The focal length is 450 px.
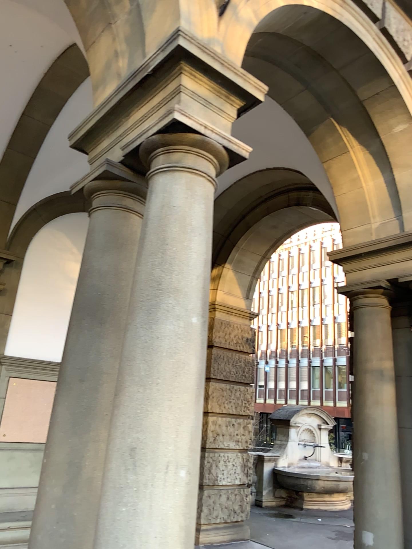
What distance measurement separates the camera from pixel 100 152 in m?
2.95

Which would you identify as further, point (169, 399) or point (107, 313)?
point (107, 313)

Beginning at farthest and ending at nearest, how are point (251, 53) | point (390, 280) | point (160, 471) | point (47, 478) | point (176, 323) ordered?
point (390, 280)
point (251, 53)
point (47, 478)
point (176, 323)
point (160, 471)

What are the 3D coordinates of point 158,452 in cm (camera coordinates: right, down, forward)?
(-19, 74, 184)

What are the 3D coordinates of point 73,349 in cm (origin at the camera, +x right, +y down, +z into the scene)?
(-73, 45, 251)

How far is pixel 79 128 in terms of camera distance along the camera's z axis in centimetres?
308

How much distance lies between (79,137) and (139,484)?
2248 millimetres

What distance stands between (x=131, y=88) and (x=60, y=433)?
6.43ft

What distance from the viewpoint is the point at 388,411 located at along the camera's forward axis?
4172 millimetres

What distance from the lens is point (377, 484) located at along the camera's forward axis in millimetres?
4059

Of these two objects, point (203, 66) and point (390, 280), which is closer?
point (203, 66)

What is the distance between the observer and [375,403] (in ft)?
13.9

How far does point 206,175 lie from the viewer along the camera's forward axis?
7.66 ft

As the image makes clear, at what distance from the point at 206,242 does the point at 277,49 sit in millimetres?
2561

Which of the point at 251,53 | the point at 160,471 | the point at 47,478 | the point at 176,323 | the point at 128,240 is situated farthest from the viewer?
the point at 251,53

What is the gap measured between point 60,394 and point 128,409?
2.29 feet

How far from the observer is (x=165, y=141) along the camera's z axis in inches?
90.0

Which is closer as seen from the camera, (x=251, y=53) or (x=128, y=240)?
(x=128, y=240)

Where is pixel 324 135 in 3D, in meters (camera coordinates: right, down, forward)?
(1.27, -1.43, 4.88)

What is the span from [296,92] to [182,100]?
245 cm

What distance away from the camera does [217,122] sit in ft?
7.97

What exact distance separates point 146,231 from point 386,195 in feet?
10.4

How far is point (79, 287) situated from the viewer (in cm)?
266
